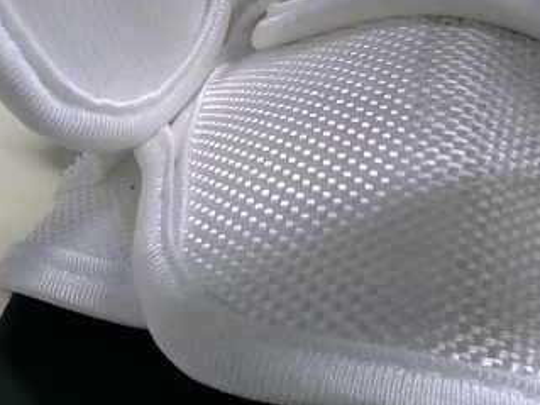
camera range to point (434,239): 0.063 meters
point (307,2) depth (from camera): 0.093 meters
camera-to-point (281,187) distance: 0.072 meters
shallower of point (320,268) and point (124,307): Point (320,268)
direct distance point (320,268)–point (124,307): 0.035 meters
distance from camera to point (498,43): 0.079 meters
